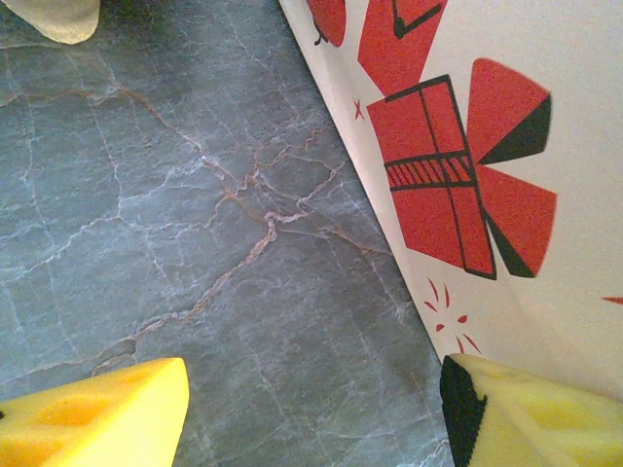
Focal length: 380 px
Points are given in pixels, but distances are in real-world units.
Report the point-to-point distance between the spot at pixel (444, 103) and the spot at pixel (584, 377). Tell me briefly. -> roughly 0.063m
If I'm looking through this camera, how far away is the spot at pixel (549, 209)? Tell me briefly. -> About 0.070m.
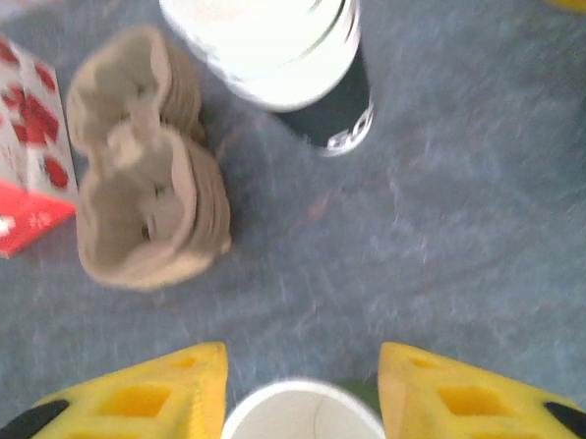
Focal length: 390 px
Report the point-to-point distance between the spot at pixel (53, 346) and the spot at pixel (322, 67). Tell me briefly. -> roughly 0.359m
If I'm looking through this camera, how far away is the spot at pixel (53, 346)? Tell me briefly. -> About 0.370m.
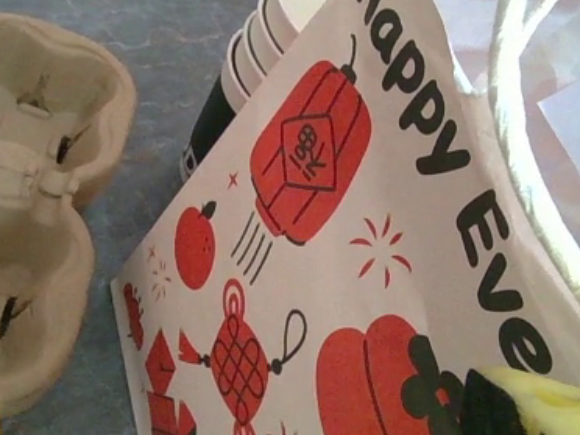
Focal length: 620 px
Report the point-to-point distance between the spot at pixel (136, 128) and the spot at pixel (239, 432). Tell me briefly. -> roughly 0.254m
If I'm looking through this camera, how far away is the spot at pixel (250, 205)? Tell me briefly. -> About 0.227m.
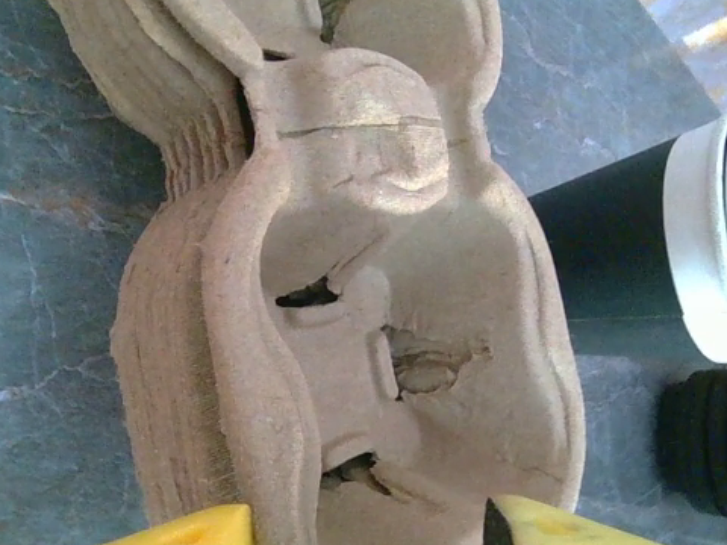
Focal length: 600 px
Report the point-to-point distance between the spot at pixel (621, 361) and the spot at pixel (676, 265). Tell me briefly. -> roughly 0.186m
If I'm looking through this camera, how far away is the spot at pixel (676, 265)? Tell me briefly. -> About 0.179m.
